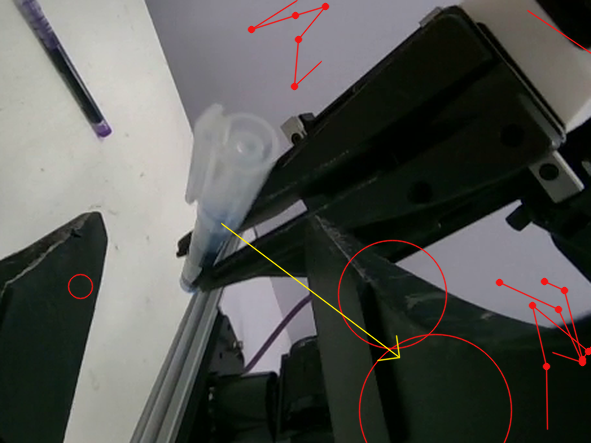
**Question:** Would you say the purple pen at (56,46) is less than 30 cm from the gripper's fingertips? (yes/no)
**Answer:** yes

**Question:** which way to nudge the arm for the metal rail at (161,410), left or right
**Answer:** left

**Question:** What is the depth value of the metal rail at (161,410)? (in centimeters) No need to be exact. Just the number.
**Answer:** 38

